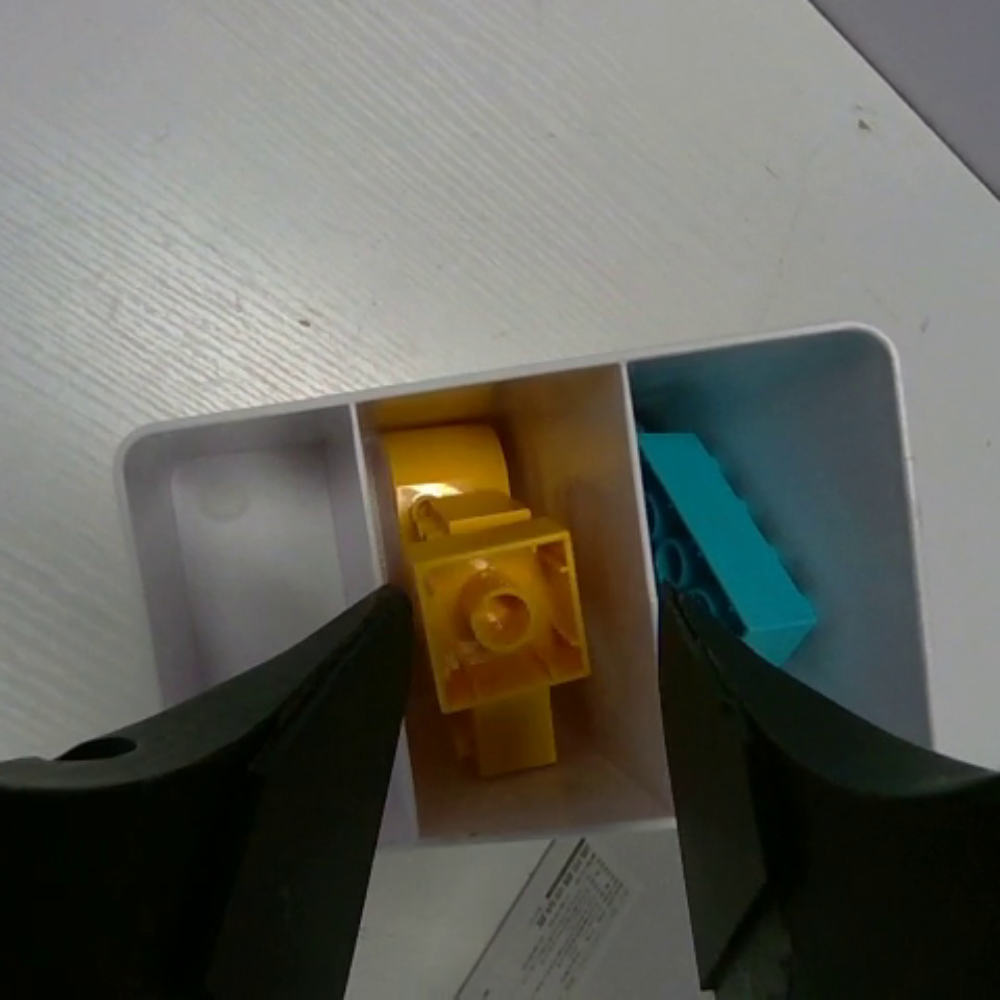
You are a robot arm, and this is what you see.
Q: Identify whether the three-compartment tray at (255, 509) is left or right of the gripper in the image.
A: left
